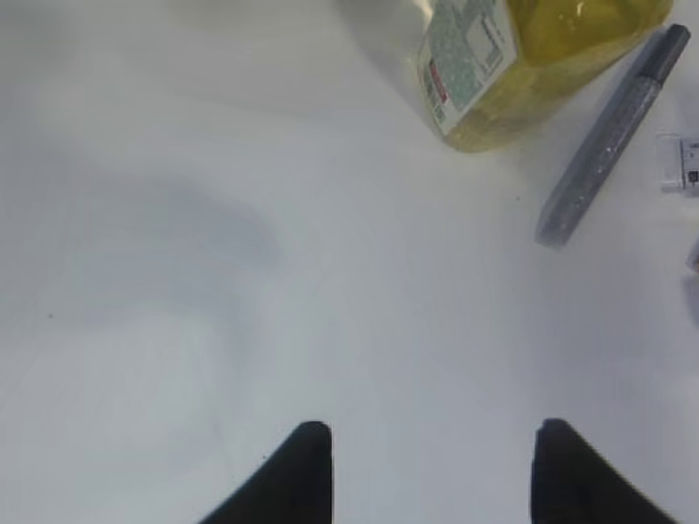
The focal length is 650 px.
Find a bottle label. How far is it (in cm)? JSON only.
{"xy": [466, 53], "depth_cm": 23.7}
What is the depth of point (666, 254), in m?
0.34
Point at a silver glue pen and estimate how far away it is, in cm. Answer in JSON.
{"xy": [619, 124], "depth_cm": 32.8}
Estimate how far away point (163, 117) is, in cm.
29.9
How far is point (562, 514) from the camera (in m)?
0.10
